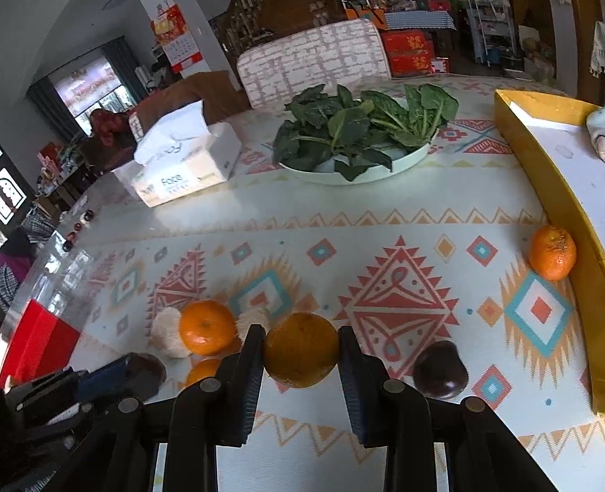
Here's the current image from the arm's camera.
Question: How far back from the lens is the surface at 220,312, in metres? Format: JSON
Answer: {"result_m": 0.156}

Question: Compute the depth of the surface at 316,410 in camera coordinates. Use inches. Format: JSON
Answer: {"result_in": 4.9}

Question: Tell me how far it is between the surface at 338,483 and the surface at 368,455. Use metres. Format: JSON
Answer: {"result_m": 0.021}

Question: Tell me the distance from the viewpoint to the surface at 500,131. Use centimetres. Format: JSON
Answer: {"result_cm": 22.5}

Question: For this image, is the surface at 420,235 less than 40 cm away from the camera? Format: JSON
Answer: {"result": true}

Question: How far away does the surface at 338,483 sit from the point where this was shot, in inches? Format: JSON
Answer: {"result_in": 3.7}

